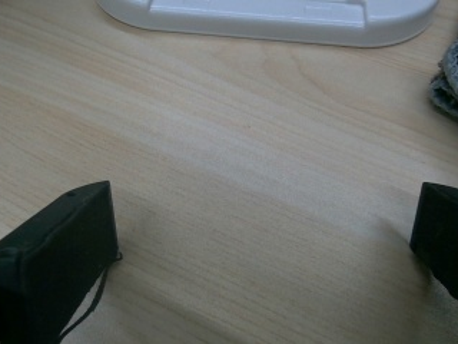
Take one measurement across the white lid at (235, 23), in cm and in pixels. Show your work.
Real size ≈ 13.5 cm
Edges: (128, 23), (428, 23)
Apparent size = 428 - 128 = 300 px
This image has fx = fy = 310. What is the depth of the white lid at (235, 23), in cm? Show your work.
Distance = focal length × real size / apparent size = 310 × 13.5 / 300 = 13.9 cm
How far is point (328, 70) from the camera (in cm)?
13.1
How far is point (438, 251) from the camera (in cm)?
7.8
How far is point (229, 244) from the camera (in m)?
0.098
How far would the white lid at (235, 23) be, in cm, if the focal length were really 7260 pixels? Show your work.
Distance = focal length × real size / apparent size = 7260 × 13.5 / 300 = 326.7 cm
